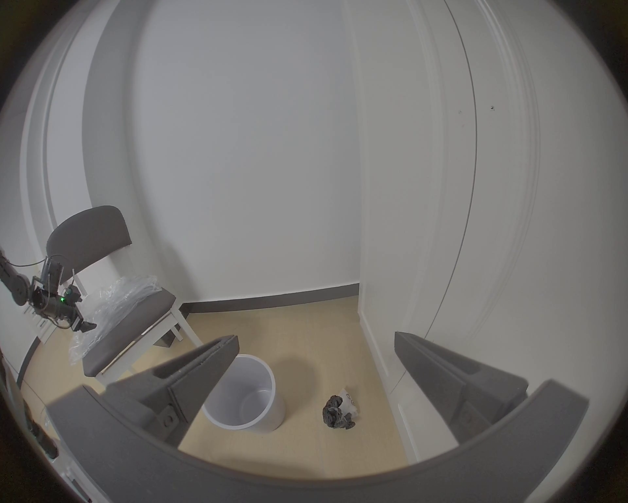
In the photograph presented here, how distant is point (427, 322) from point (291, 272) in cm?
70.2

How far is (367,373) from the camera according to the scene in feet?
1.89

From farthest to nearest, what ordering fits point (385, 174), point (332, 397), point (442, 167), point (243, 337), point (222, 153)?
point (243, 337) > point (222, 153) > point (332, 397) > point (385, 174) > point (442, 167)

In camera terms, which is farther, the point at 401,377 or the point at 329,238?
the point at 329,238

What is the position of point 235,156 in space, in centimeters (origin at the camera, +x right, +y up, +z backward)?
(-32.5, 39.7, -60.9)

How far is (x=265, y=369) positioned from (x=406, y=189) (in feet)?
1.92

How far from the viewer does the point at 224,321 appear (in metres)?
0.89

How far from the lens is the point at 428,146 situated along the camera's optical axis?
196 millimetres

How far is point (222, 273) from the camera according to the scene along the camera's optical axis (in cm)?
84.3

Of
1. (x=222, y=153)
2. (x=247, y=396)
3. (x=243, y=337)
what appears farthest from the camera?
(x=243, y=337)

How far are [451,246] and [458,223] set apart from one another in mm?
35

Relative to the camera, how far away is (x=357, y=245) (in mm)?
846

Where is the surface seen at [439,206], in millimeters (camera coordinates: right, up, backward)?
(183, 67, -207)

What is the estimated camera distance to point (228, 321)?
0.89 meters

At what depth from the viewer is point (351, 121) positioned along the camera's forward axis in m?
0.59

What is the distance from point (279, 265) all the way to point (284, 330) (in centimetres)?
33.6

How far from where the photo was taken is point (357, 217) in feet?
2.57

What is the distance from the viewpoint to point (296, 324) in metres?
0.85

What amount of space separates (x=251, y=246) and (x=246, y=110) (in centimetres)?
60.4

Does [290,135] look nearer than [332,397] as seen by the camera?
No

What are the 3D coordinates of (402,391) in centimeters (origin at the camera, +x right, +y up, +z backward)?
(23.5, -36.9, -33.7)

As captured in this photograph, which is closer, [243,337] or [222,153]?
[222,153]

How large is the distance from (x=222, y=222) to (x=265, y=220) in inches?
8.08
